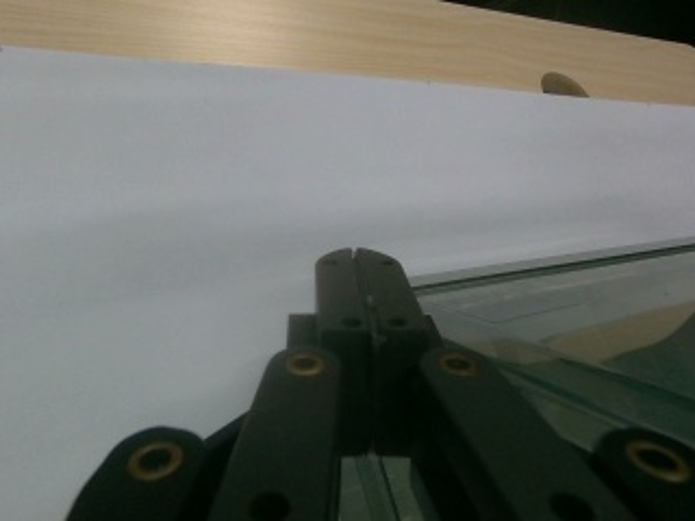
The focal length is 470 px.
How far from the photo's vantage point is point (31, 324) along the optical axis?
0.444 ft

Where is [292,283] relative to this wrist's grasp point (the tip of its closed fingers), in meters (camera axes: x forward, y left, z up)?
(0.063, 0.021, -0.001)

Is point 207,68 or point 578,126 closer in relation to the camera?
point 207,68

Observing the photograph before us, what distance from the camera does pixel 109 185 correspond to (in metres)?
0.164

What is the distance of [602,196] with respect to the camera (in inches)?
11.16

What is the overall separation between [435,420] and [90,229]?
0.137 m

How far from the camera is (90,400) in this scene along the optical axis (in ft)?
0.439

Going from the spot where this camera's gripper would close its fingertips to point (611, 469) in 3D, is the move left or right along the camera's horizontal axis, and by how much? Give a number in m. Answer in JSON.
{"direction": "right", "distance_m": 0.030}

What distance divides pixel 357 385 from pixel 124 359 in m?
0.094

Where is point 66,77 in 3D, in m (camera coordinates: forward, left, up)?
(0.175, 0.110, 0.072)

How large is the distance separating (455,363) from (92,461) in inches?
4.37

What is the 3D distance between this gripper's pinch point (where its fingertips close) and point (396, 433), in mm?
40

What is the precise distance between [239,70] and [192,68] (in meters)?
0.022

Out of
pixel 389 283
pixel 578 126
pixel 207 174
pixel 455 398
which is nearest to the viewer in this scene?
pixel 455 398

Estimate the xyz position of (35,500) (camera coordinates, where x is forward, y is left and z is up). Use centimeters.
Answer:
(11.9, 8.3, -6.4)

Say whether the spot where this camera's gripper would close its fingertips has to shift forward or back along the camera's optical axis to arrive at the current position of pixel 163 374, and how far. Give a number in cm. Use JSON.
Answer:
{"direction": "forward", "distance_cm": 3.2}

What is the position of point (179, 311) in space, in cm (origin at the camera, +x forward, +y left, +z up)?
(15.6, 5.7, -1.7)

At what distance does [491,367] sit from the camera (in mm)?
75

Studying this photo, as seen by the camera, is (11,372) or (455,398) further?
(11,372)

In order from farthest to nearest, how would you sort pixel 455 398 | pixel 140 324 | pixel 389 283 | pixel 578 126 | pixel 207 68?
pixel 578 126 > pixel 207 68 > pixel 140 324 > pixel 389 283 > pixel 455 398

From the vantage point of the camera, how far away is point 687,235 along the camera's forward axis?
301mm

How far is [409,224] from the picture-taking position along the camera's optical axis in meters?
0.214

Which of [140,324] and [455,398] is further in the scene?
[140,324]

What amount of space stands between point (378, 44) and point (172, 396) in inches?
9.75

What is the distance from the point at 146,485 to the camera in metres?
0.051

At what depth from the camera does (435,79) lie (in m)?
0.307

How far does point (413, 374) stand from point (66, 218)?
134mm
